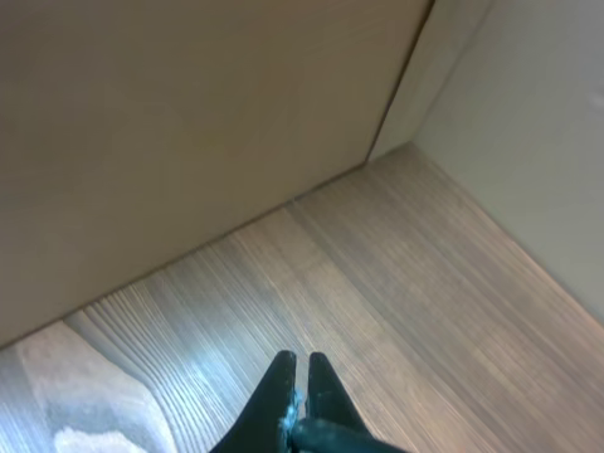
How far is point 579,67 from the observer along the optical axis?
469 mm

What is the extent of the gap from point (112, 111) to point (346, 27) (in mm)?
242

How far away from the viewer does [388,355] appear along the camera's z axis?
0.511m

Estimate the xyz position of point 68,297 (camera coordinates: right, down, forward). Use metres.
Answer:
(-0.266, 0.081, 0.463)

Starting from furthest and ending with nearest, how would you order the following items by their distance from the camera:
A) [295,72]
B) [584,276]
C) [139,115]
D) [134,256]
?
[584,276], [134,256], [295,72], [139,115]

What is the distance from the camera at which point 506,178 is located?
0.613 meters

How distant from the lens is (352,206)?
2.074 ft

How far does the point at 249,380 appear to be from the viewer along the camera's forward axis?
47.1cm

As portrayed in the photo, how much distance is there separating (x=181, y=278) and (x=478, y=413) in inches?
15.90

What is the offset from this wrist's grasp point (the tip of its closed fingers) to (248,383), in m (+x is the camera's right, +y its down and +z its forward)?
(-0.061, 0.146, 0.374)

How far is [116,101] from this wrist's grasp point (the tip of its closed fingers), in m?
0.300

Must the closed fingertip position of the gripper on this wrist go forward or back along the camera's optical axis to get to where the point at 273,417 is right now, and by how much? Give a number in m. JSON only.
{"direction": "back", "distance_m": 0.031}

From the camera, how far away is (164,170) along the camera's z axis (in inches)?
16.15

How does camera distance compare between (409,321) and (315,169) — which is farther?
(315,169)

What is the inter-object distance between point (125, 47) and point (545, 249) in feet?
2.019

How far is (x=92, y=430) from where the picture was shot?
421mm

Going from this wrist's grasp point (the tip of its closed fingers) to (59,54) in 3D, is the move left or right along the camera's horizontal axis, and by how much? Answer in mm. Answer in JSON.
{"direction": "left", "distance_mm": 161}

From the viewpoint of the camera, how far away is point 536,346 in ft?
1.800

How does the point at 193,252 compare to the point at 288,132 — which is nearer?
the point at 288,132

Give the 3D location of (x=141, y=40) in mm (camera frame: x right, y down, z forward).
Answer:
(-117, -135, 297)

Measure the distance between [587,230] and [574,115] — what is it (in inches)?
6.39

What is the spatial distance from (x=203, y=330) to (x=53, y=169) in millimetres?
251

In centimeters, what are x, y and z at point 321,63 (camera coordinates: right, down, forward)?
(2.1, -17.3, 43.3)

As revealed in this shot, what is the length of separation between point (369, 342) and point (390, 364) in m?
0.036

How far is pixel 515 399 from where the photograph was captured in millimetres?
504

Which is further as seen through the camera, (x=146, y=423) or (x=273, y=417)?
(x=146, y=423)

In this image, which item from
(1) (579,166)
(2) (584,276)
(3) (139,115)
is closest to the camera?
(3) (139,115)
